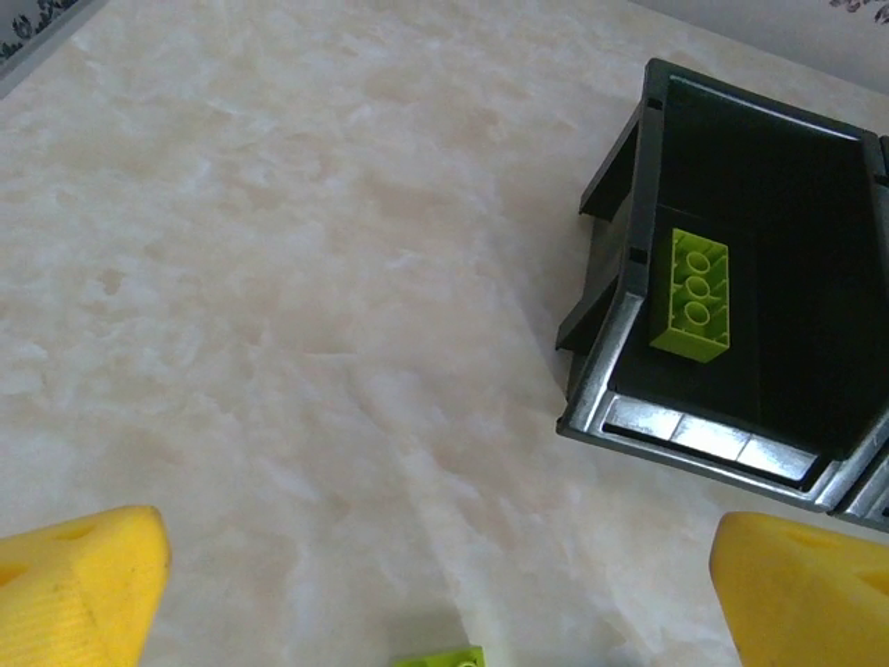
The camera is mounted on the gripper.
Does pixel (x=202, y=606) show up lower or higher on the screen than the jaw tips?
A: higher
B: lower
B

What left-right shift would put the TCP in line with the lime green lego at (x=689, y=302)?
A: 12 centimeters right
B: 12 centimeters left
A

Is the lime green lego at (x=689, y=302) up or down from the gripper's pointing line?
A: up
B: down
B

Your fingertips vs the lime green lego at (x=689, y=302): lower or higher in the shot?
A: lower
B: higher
A

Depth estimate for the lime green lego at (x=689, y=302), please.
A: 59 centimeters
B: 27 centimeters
B

